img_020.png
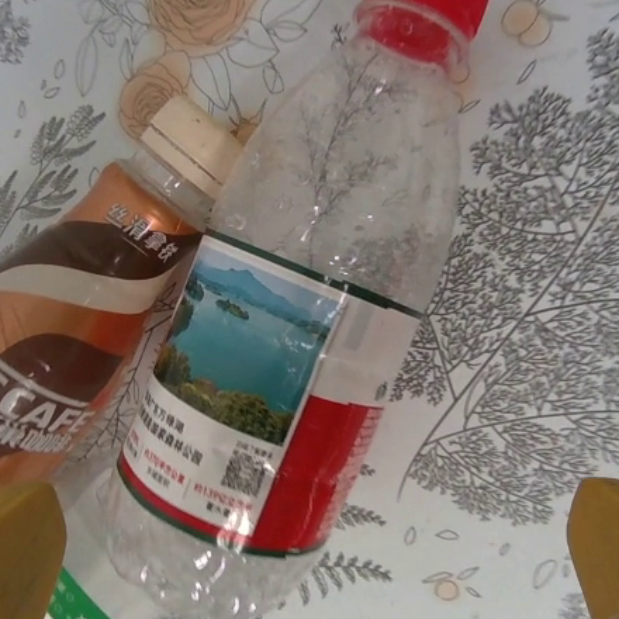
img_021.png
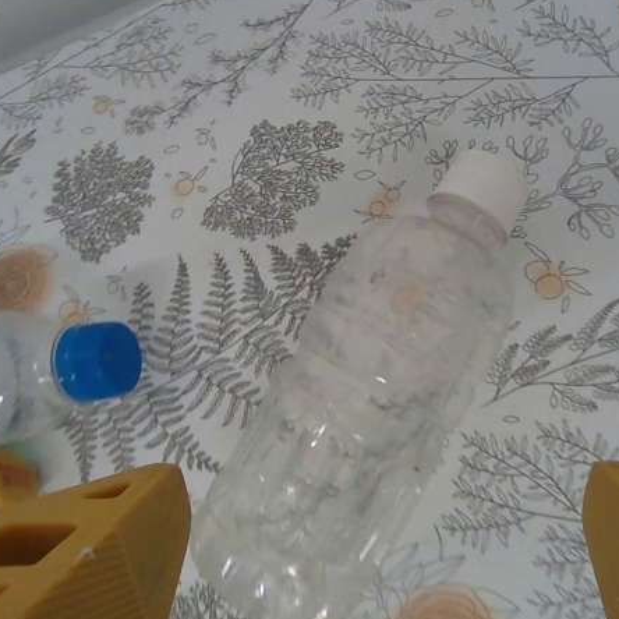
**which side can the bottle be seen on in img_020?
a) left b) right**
a)

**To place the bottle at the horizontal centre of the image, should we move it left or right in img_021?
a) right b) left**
a)

